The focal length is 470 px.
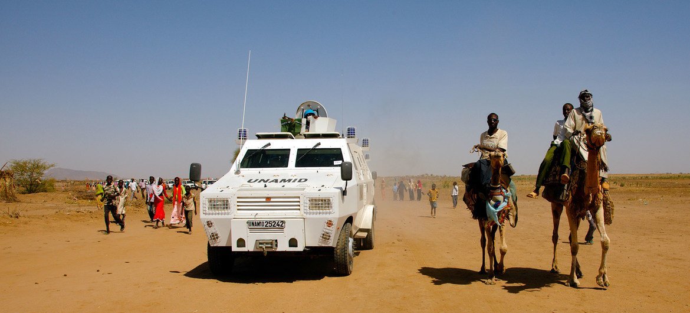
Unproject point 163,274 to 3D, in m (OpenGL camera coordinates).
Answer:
(-3.31, -2.16, -8.64)

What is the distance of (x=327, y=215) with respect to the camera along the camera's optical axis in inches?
299

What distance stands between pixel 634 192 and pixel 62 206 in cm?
3998

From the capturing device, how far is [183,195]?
16031 millimetres

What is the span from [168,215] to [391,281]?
18.5 m

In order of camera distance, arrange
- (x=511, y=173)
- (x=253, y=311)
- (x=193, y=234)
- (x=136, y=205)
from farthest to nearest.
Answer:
1. (x=136, y=205)
2. (x=193, y=234)
3. (x=511, y=173)
4. (x=253, y=311)

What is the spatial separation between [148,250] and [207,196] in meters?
5.24

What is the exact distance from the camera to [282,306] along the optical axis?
6.39 m

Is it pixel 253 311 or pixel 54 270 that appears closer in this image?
pixel 253 311

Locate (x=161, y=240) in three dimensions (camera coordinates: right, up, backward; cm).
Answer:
(-548, -249, -1413)

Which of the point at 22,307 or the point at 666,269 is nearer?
the point at 22,307

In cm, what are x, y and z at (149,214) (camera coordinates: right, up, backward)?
(-783, -230, -1897)

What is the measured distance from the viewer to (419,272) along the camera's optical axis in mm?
8453

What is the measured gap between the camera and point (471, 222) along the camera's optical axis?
1822 cm

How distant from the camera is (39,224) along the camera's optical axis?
17.2 m

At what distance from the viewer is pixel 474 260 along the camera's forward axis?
9.67 meters

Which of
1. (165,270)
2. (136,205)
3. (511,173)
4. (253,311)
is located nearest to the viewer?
(253,311)

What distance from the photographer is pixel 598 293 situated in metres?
6.75

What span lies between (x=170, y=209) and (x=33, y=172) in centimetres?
1684

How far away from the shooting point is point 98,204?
2325cm

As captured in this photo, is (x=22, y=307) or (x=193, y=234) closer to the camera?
(x=22, y=307)

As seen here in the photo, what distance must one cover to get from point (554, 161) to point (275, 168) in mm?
5131

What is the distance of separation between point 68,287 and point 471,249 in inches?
325
